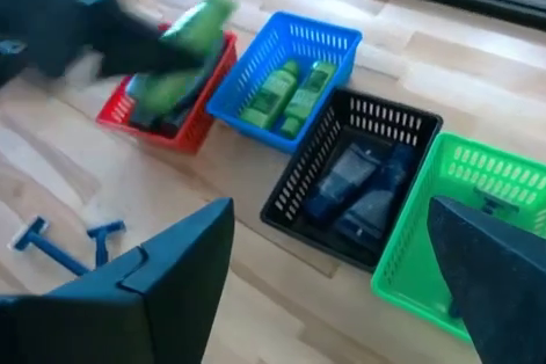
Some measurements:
What is the fingertip distance to the green basket located at (x=466, y=167)? Answer: around 27.6 cm
Relative to where the hand is now, is the black basket located at (x=358, y=116) left or right? Answer: right
How far must the end effector move forward until its tips are level with the black basket located at (x=358, y=116)? Answer: around 28.8 cm
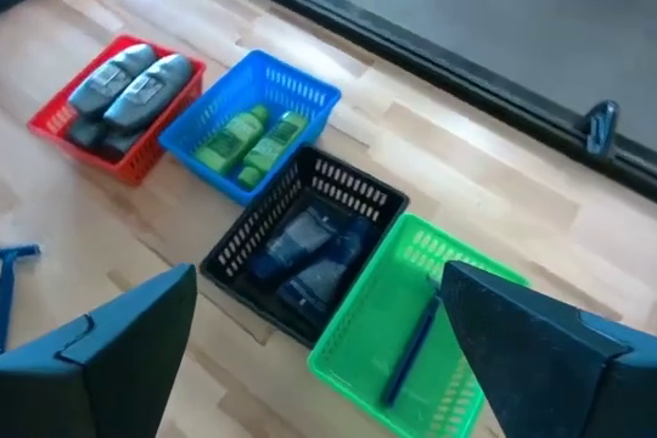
What is the fingertip distance to the green basket located at (x=434, y=411)? Answer: around 26.5 cm
Relative to where the hand is now, is the green mini bottle located at (x=226, y=146) left or right? Answer: left
How far must the end effector move forward until its tips are level with the black basket located at (x=319, y=180)? Answer: around 28.5 cm
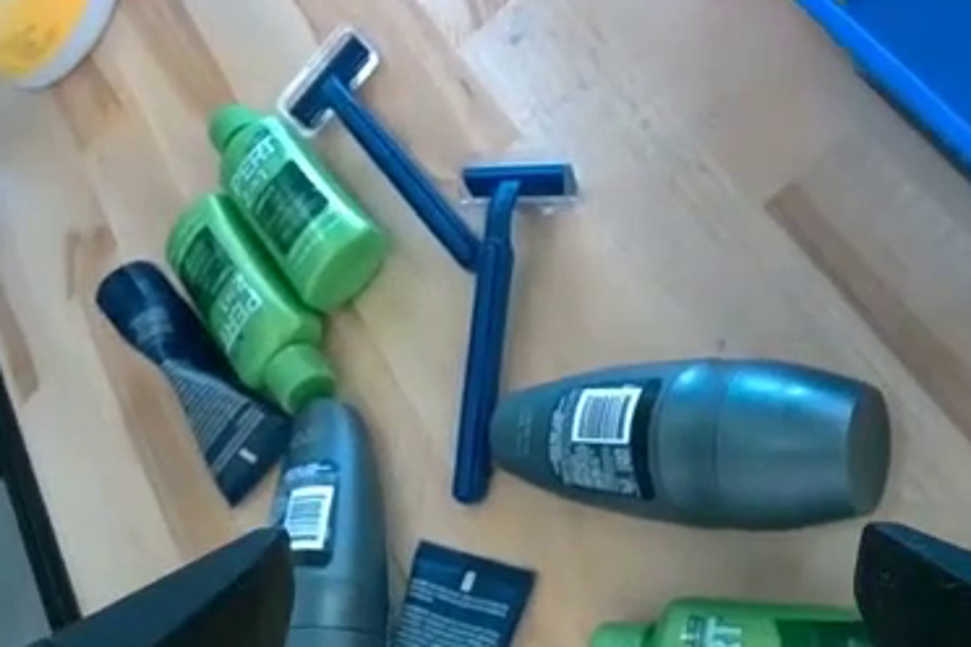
What is the fingertip distance to the grey bottle located at (x=708, y=444)? Answer: around 10.7 cm
Relative to where the hand is now, is the green bottle labelled PERT located at (x=262, y=324) left or right? Answer: left
How far must the end effector move forward until its tips are level with the green bottle labelled PERT located at (x=262, y=324)? Answer: around 20.7 cm
